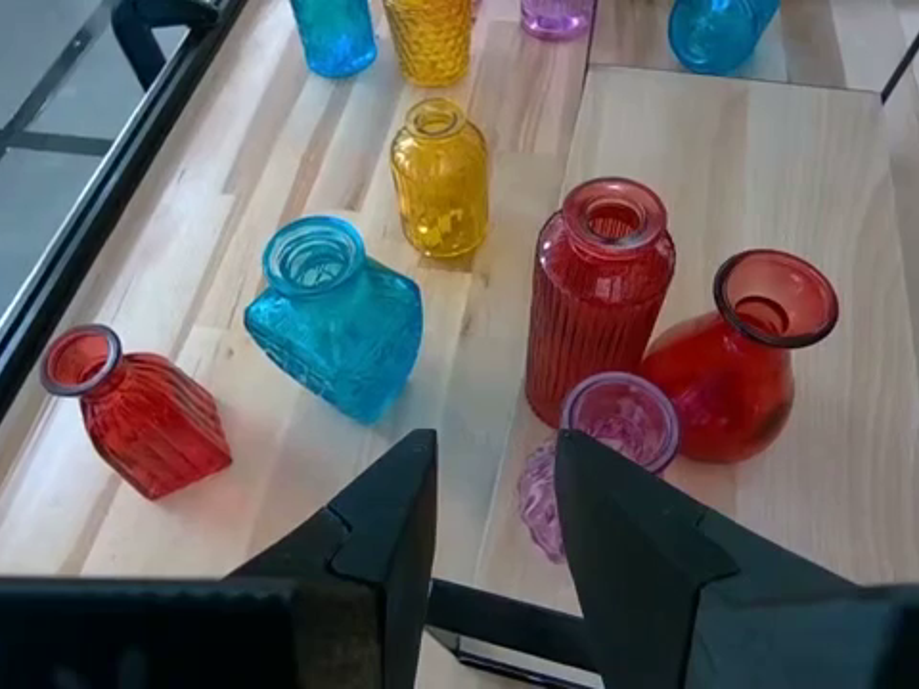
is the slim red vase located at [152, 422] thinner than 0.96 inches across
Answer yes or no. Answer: no
